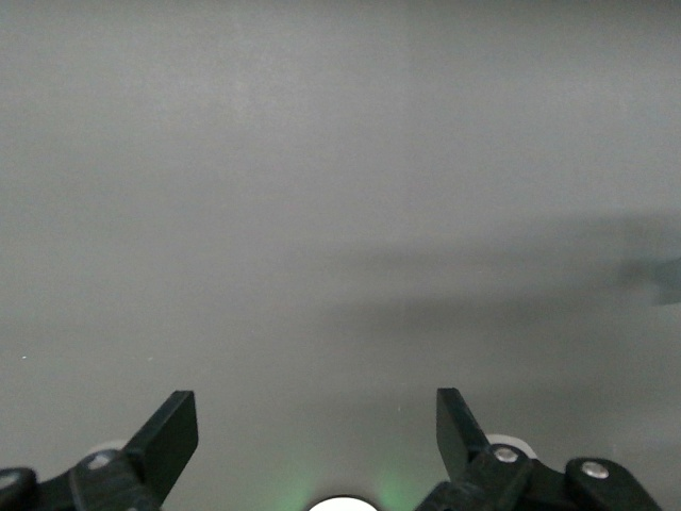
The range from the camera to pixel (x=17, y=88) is 52 centimeters.
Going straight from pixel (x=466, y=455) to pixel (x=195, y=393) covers 59 centimeters.
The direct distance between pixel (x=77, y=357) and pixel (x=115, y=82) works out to 40 centimeters.
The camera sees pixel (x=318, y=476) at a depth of 67 centimeters.
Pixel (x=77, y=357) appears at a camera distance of 61 centimeters.
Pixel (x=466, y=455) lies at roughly 12 centimeters from the camera.
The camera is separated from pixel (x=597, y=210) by 57 centimeters.
